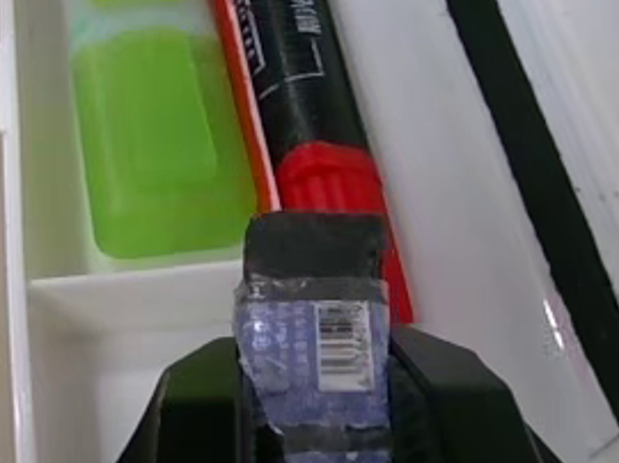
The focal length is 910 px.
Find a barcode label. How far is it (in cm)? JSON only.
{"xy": [347, 356], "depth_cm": 9.0}
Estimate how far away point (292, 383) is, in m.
0.089
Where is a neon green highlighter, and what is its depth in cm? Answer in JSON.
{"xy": [168, 177], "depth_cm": 13.9}
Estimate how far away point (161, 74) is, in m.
0.149
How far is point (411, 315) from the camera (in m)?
0.141
